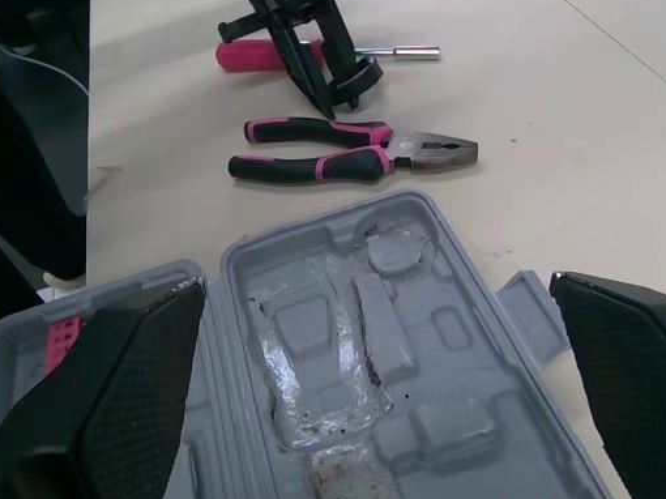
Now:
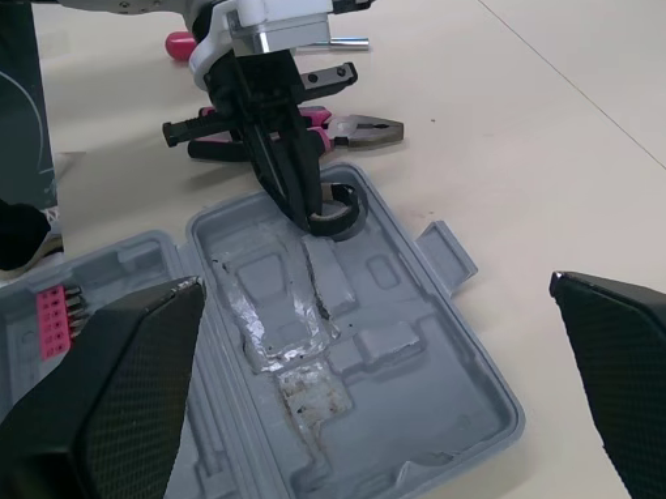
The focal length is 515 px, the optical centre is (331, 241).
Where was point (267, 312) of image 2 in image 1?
[305, 369]
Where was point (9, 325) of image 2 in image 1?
[20, 357]
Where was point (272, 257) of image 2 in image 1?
[318, 300]
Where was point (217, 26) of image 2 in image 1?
moved
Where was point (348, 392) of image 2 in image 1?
[397, 486]
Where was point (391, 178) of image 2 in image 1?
[462, 209]
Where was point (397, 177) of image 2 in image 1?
[470, 208]
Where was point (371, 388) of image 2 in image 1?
[429, 486]
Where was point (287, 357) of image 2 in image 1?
[326, 429]
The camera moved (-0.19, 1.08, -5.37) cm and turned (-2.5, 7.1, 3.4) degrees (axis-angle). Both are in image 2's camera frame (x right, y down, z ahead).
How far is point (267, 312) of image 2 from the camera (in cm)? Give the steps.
Same point in image 1: (305, 369)
Lens distortion: small
With the camera's turn undone = (305, 369) rotated by (2.5, -7.1, -3.4) degrees = (248, 350)
Parallax in y = 350 − 312 = 38 px
Pixels from centre = 350 − 241 = 109 px
Depth = (focal length × move down − pixels from centre × move ahead) / parallax = (515 × 1.08 − 109 × (-5.37)) / 38 = (556.2 − (-585.33)) / 38 = 1141.53 / 38 = 30.0 cm
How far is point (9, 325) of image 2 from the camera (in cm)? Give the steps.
Same point in image 1: (20, 357)
Lens distortion: small
With the camera's turn undone = (20, 357) rotated by (2.5, -7.1, -3.4) degrees = (-63, 364)
Parallax in x = -63 − 9 = -72 px
Pixels from centre = -63 − 331 = -394 px
Depth = (focal length × move right − pixels from centre × move ahead) / parallax = (515 × (-0.19) − (-394) × (-5.37)) / (-72) = (-97.85 − 2115.78) / (-72) = -2213.63 / (-72) = 30.7 cm
